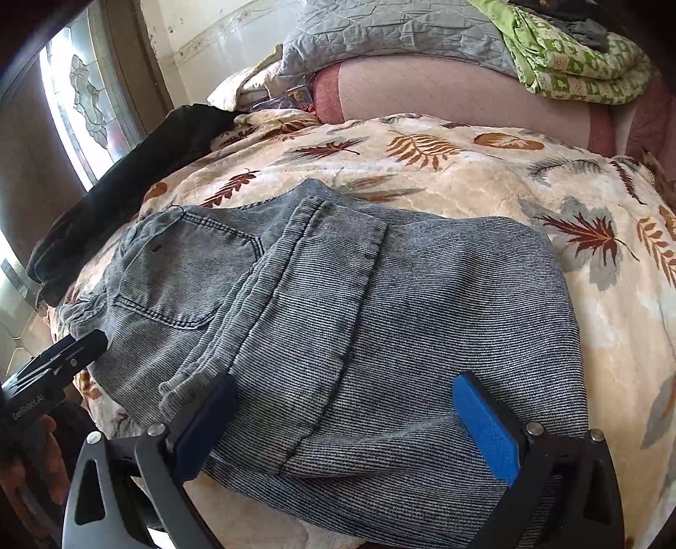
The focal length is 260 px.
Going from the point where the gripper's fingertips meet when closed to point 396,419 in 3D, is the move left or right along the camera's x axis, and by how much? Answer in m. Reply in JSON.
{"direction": "right", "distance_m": 0.022}

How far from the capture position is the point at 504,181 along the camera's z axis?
196mm

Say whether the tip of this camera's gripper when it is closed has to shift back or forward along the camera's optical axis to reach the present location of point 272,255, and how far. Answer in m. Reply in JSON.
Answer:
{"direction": "forward", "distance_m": 0.024}

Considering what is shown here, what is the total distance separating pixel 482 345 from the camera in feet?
0.356

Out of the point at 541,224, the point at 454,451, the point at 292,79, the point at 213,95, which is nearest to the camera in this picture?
the point at 454,451

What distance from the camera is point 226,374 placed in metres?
0.101

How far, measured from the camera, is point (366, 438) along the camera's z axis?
9.3 cm

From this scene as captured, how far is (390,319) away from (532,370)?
74 millimetres

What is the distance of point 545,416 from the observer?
76 mm

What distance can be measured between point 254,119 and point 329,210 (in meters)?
0.632

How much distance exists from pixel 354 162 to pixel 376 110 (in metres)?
0.326

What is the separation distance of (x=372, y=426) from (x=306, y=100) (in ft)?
2.431

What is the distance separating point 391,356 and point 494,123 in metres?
0.585

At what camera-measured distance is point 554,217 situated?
0.569ft

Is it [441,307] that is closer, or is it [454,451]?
[454,451]

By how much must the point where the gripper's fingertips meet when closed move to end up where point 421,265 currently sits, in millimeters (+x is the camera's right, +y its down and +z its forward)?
(43, -54, 9)

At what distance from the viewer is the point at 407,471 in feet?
0.268

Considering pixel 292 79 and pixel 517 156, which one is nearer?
pixel 517 156

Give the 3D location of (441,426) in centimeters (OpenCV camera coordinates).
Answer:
(4.1, 5.3, 9.1)

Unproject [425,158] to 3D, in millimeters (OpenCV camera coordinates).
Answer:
(104, -174, 279)

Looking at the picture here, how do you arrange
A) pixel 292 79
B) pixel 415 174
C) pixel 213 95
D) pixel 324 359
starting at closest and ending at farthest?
pixel 324 359, pixel 415 174, pixel 292 79, pixel 213 95

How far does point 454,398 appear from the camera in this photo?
9.6 centimetres

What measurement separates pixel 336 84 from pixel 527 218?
575mm

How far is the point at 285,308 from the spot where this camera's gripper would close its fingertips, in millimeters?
43

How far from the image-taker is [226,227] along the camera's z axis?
20.8 cm

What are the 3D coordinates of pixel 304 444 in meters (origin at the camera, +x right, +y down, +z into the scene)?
(-0.015, 0.059, 0.092)

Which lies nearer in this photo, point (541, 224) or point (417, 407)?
point (417, 407)
